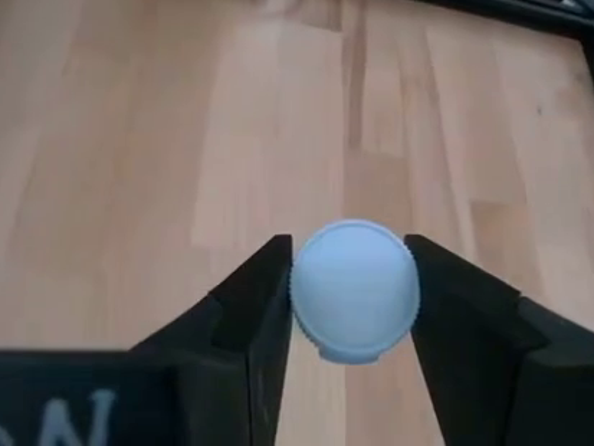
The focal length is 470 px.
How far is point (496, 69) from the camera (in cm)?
40.0
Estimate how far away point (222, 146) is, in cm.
30.1
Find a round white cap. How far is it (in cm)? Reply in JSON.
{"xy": [354, 288], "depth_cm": 9.2}
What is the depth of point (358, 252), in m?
0.095
